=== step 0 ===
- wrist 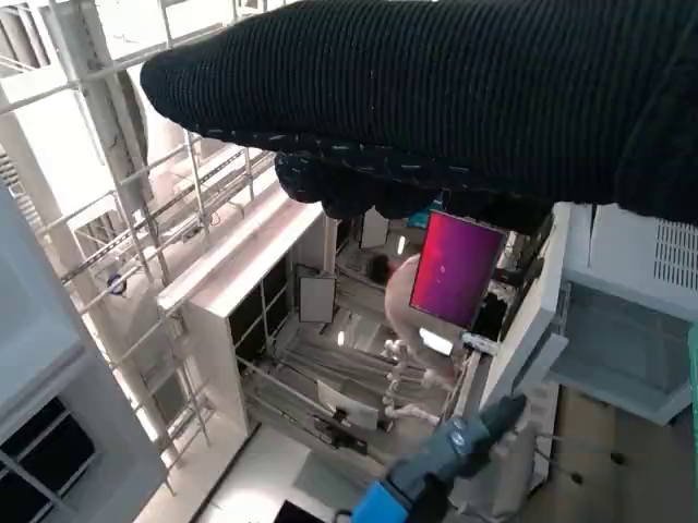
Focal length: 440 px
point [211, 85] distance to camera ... 7.5 cm
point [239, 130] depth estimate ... 7.8 cm
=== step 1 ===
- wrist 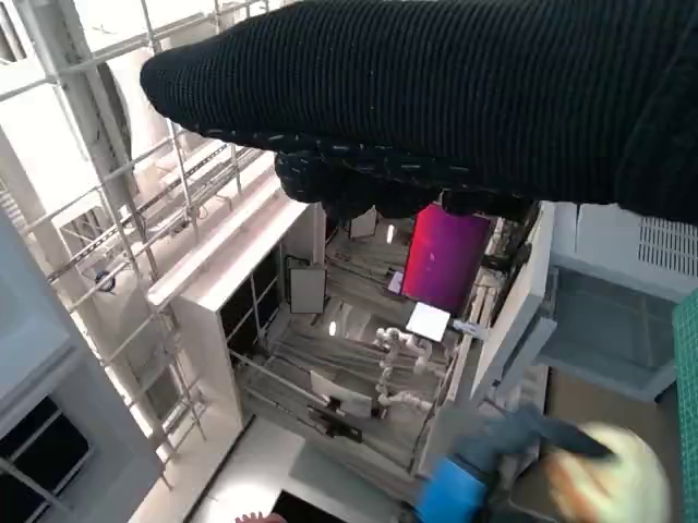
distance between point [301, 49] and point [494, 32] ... 3.0 cm
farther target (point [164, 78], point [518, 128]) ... point [164, 78]
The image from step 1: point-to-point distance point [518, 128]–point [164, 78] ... 6.5 cm
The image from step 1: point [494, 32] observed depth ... 6.2 cm
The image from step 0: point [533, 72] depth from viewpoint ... 5.5 cm
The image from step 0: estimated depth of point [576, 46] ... 5.3 cm
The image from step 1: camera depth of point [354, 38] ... 6.8 cm
